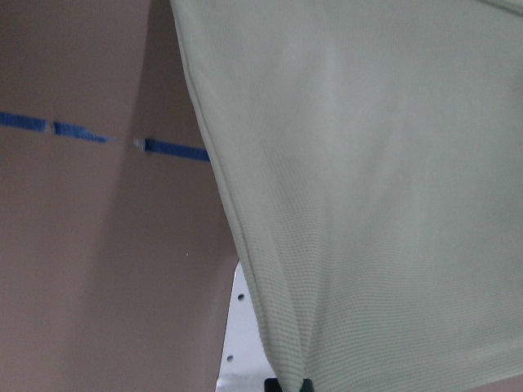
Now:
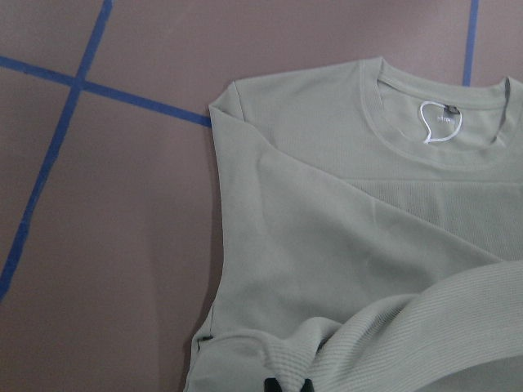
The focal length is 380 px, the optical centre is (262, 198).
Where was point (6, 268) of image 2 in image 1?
out of view
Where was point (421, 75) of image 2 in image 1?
out of view
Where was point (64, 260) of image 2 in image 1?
out of view
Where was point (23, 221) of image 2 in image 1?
out of view
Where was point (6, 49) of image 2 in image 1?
out of view
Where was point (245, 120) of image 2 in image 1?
out of view
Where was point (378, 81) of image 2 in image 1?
out of view
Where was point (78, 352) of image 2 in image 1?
out of view
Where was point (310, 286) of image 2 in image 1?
out of view
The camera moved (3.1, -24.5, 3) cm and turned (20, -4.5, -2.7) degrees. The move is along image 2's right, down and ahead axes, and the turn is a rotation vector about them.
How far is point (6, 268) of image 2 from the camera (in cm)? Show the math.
In image 1: out of view, so can't triangulate
Depth by eye ≈ 32.5 cm
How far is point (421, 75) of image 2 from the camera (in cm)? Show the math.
In image 1: out of view, so can't triangulate
Depth by eye ≈ 43.0 cm
